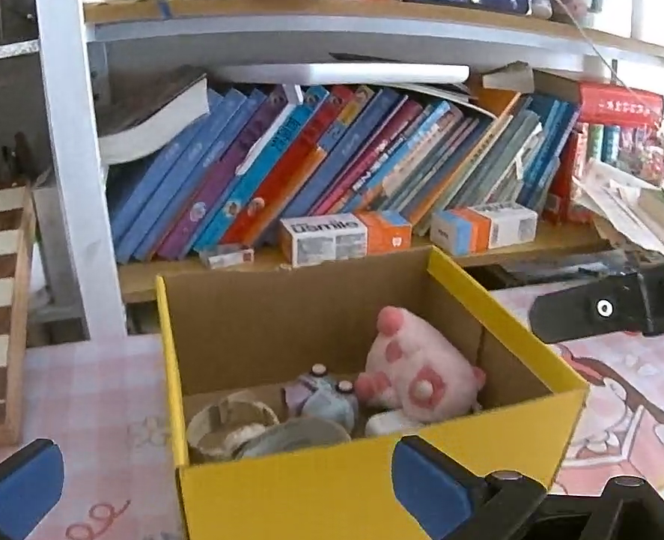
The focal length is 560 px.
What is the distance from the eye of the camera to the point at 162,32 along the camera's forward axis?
0.561m

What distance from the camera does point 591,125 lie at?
817mm

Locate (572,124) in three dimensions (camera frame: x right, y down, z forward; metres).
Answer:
(0.347, -0.206, 0.726)

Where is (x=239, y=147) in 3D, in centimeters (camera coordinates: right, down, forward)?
(-9.8, -13.5, 60.0)

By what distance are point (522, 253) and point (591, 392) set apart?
245mm

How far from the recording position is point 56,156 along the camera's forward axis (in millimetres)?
455

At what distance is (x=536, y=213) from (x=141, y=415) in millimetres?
550

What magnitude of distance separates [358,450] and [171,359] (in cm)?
12.9

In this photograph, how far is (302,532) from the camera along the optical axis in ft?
0.897

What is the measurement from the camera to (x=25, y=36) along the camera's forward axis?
0.491 m

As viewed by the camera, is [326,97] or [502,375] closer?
[502,375]

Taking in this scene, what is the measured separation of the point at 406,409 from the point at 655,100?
741 millimetres

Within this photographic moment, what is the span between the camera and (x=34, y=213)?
53.0 centimetres

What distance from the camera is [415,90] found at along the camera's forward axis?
634 millimetres

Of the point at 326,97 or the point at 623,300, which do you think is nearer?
the point at 623,300

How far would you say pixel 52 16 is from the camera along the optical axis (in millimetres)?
402

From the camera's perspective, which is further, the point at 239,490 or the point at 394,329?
the point at 394,329
